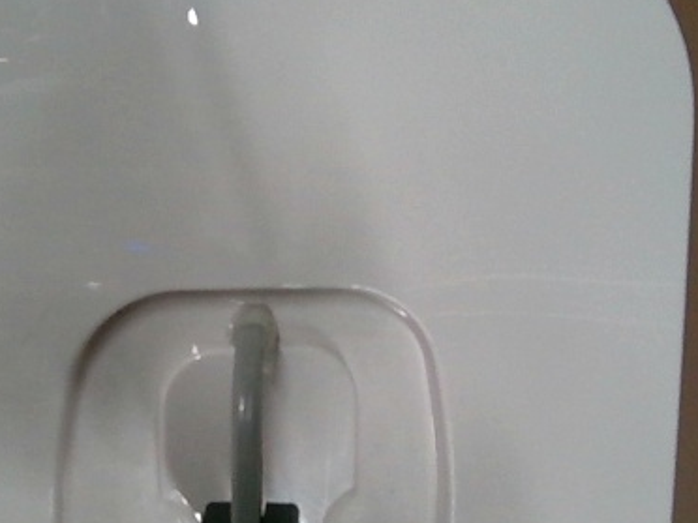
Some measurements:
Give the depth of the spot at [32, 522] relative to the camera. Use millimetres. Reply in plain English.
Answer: The depth at the spot at [32, 522] is 162 mm.
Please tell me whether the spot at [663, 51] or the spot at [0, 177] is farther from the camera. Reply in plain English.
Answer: Between the spot at [663, 51] and the spot at [0, 177], the greater distance from the camera belongs to the spot at [663, 51].
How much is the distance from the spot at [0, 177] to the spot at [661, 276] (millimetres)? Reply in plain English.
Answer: As the crow flies, the spot at [0, 177] to the spot at [661, 276] is 162 mm.
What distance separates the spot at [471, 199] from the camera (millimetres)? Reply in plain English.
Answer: The z-distance from the camera to the spot at [471, 199] is 179 mm.
